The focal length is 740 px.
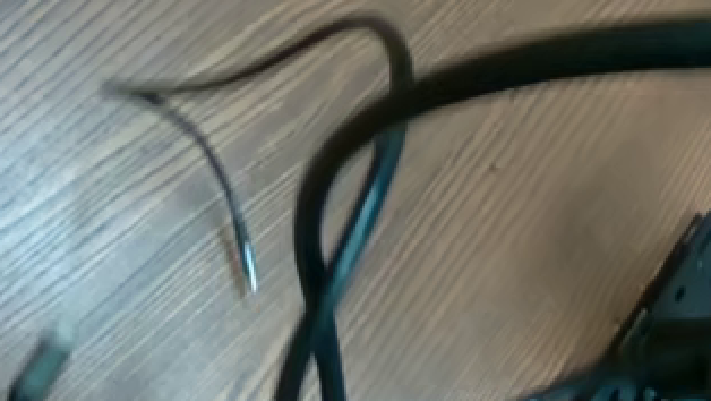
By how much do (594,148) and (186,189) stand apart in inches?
13.50

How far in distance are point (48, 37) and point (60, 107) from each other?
1.75 inches

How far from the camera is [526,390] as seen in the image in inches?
21.49

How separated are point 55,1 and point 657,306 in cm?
49.1

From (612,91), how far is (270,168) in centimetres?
32.4

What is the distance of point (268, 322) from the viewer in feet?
1.57

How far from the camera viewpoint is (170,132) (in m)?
0.48

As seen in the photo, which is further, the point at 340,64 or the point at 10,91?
the point at 340,64

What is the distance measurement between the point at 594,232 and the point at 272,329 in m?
0.28

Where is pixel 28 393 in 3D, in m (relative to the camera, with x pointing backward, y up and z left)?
(-0.419, -0.107, 0.181)

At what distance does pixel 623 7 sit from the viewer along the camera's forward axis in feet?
2.18

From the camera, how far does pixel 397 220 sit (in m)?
0.53

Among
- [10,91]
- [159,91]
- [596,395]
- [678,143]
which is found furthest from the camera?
[678,143]

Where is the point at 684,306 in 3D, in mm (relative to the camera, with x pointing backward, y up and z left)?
(-591, -89, -274)

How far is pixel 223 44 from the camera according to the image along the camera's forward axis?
19.86 inches

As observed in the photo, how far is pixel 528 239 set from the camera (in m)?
0.57

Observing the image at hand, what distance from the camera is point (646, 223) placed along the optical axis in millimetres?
625

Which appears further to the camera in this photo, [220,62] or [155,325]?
[220,62]

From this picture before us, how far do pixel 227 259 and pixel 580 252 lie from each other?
0.947 feet

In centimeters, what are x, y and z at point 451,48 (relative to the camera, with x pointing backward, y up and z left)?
(-57.8, 11.9, -7.7)

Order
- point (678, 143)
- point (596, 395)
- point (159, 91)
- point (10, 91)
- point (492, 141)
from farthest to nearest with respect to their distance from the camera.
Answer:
1. point (678, 143)
2. point (492, 141)
3. point (596, 395)
4. point (159, 91)
5. point (10, 91)

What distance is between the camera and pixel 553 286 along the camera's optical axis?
1.882ft

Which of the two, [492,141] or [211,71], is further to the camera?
[492,141]
